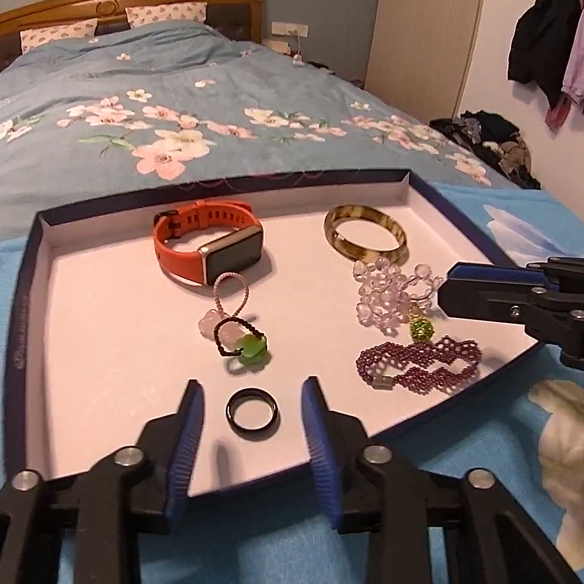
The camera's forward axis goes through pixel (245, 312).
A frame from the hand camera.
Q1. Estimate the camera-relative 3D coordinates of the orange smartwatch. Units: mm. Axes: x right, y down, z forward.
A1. (-22, -24, 184)

